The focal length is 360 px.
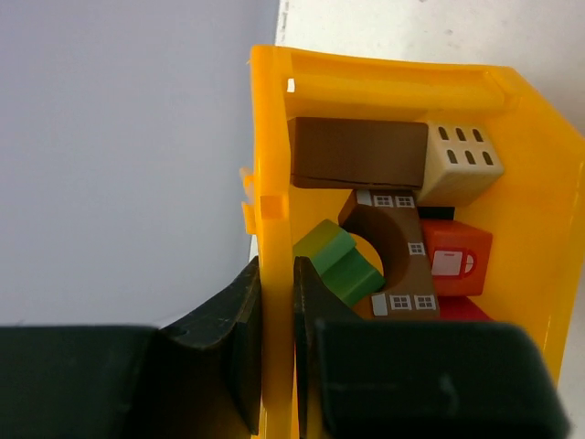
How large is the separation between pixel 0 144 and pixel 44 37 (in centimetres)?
12.0

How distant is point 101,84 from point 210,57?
4.82 inches

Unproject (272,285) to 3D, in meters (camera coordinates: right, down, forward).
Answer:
(-0.008, 0.020, 0.114)

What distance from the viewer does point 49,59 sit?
336mm

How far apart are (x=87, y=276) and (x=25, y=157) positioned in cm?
21.0

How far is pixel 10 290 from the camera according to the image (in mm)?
469

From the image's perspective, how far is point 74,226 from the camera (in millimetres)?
461

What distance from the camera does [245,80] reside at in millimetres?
454

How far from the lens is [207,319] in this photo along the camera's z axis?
3.22 inches

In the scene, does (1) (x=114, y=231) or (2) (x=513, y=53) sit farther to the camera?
(1) (x=114, y=231)

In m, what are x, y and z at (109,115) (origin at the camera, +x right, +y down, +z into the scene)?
(-0.213, -0.120, 0.397)

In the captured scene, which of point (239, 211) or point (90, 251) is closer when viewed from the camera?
point (90, 251)

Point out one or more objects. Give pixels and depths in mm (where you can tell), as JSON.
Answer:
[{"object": "brown slab", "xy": [358, 152]}, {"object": "orange-red block", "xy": [455, 260]}, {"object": "yellow-orange tray", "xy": [271, 165], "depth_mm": 121}, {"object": "tan windowed block", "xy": [463, 162]}, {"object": "green block", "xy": [335, 258]}, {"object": "brown arch", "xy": [395, 251]}]

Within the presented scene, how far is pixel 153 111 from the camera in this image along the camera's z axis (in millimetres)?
420

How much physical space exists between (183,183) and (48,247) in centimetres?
19.0

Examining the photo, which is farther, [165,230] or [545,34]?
[165,230]

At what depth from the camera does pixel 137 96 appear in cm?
40.0

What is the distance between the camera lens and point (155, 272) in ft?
1.948
